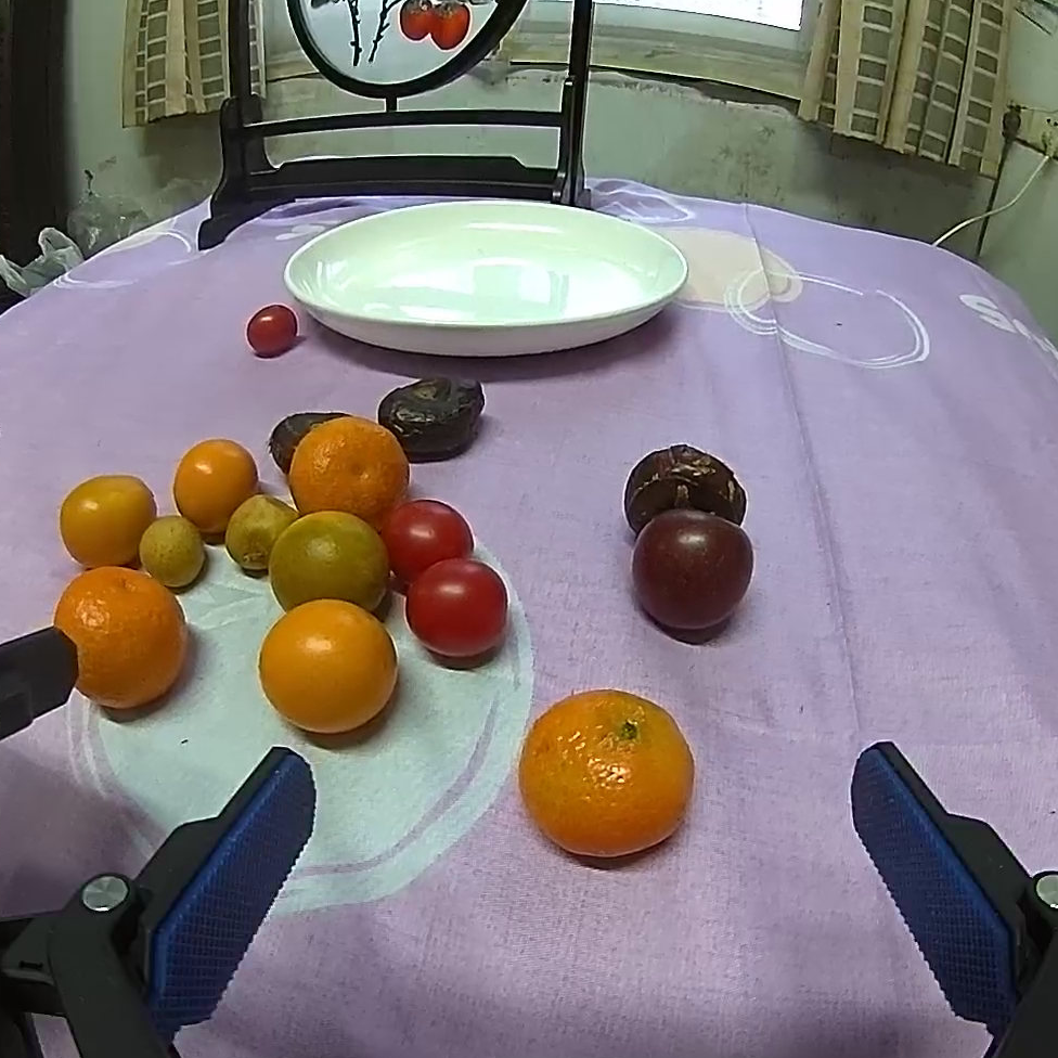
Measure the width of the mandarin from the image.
43 millimetres
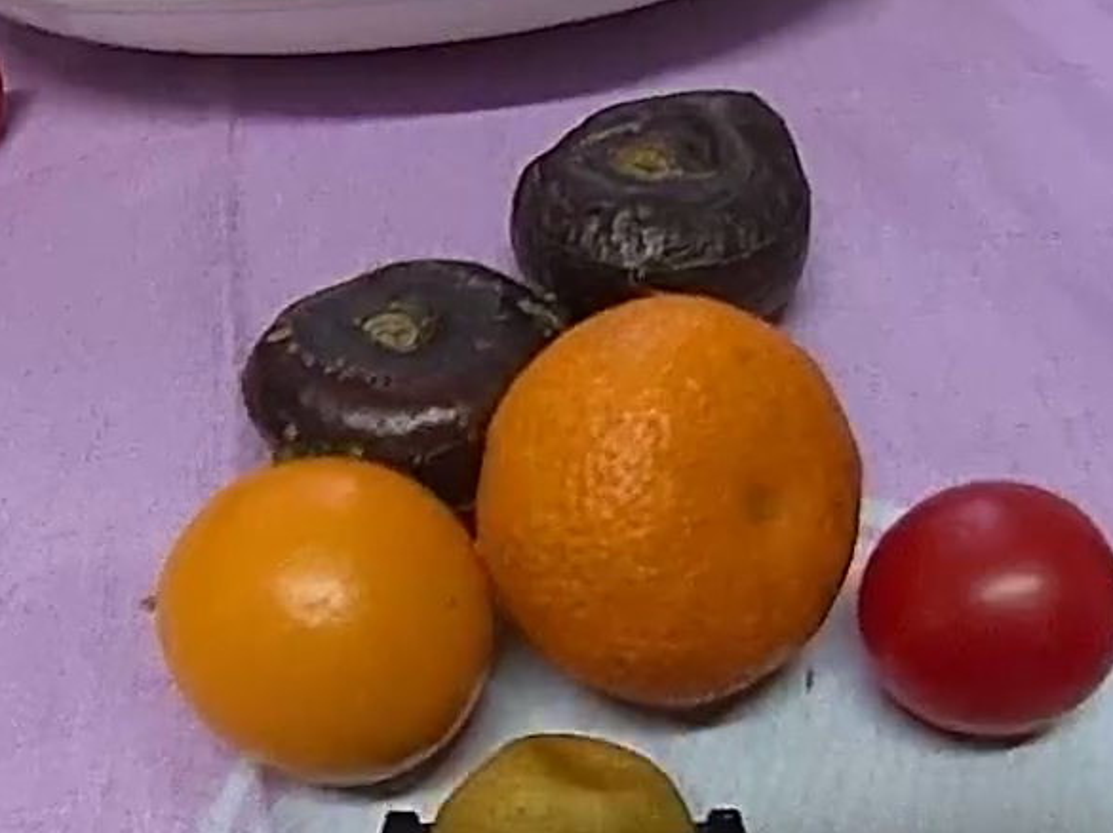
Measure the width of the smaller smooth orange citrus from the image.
36 millimetres
